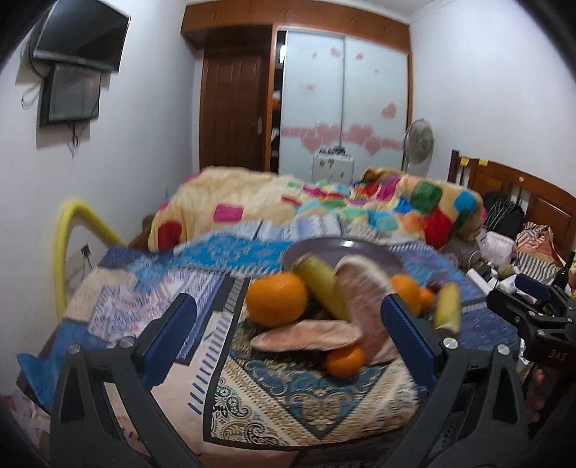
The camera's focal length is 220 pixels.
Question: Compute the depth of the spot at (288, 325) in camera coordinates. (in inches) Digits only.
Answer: 8

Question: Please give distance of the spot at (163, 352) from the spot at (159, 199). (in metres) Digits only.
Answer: 2.10

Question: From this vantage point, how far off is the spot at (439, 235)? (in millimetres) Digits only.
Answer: 646

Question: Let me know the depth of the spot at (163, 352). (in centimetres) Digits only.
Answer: 7

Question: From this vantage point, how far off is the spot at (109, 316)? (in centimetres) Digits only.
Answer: 26

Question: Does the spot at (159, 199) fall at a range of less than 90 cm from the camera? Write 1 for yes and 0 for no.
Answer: 0

